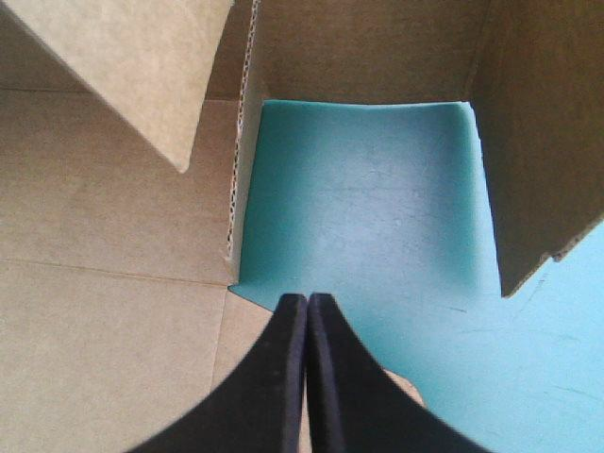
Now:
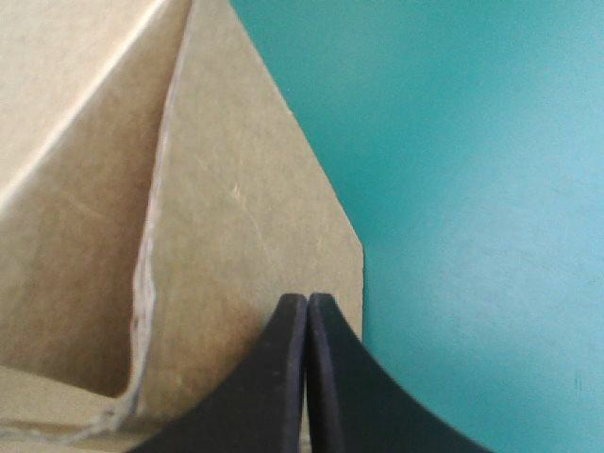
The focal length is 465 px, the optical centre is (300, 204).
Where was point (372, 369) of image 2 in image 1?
on the gripper
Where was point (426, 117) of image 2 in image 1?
out of view
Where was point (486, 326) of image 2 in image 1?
[402, 158]
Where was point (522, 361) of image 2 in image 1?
[439, 182]
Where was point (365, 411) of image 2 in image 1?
on the gripper
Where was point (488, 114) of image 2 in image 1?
out of view
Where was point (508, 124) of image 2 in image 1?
out of view
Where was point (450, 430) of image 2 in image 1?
on the gripper
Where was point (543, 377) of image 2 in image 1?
[460, 191]
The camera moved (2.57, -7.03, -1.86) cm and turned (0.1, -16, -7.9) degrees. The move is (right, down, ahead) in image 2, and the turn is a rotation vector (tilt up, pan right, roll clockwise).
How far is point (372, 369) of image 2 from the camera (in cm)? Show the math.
Match in image 1: it moves with the camera, so can't triangulate
Depth by eye ≈ 8.3 cm
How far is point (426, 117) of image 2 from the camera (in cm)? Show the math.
Match in image 1: out of view, so can't triangulate
Depth by eye ≈ 27.1 cm
